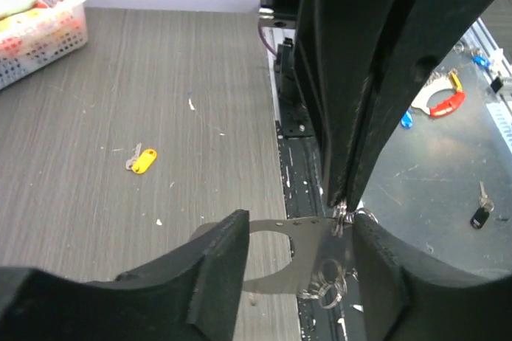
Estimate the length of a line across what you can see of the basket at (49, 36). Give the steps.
Actual size ≈ 8.3 cm
Opposite edges: (24, 21), (47, 64)
Apparent size = √((47 − 24)² + (64 − 21)²) = 49 px
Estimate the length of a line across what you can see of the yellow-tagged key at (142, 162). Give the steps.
Actual size ≈ 4.9 cm
Opposite edges: (135, 173), (153, 149)
Apparent size = √((153 − 135)² + (173 − 149)²) = 30 px
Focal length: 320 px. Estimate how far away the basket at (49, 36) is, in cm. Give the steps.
Depth = focal length × actual size ÷ apparent size = 320 × 8.3 ÷ 49 = 54.2 cm
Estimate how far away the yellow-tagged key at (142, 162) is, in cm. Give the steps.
Depth = focal length × actual size ÷ apparent size = 320 × 4.9 ÷ 30 = 52.3 cm
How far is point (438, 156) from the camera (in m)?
0.604
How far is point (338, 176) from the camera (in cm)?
14.1
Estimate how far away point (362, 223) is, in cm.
12.7
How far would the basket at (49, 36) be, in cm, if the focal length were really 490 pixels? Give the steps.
Depth = focal length × actual size ÷ apparent size = 490 × 8.3 ÷ 49 = 83.0 cm
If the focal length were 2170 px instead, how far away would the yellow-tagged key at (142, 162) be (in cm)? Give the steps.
Depth = focal length × actual size ÷ apparent size = 2170 × 4.9 ÷ 30 = 354.4 cm
